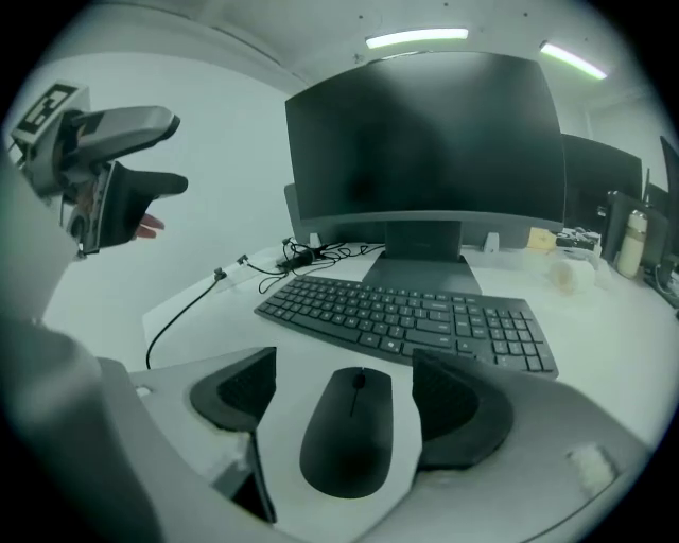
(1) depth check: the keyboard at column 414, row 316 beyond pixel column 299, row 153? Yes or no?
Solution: No
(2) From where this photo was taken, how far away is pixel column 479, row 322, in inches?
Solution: 6.0 inches
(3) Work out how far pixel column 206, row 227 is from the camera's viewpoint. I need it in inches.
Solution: 21.0 inches
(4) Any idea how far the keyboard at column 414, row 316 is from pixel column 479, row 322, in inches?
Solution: 3.2 inches
